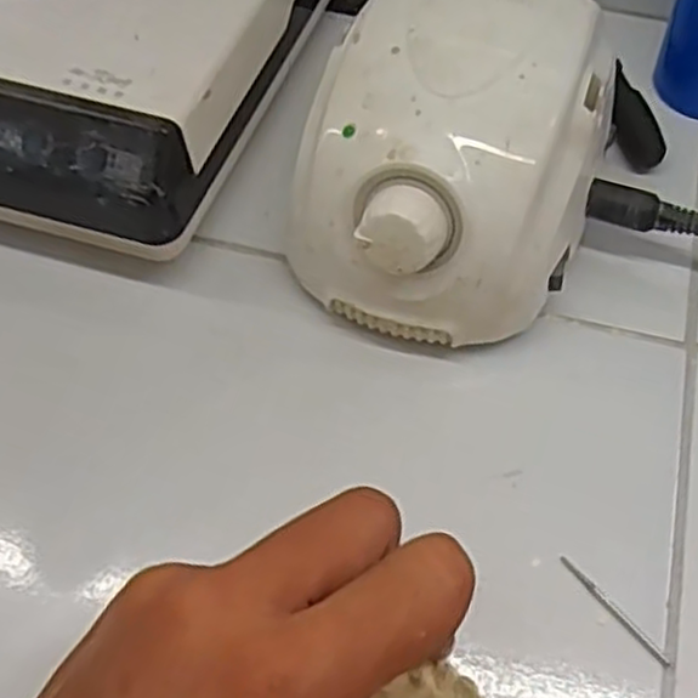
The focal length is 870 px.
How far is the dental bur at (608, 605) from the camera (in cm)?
27.2
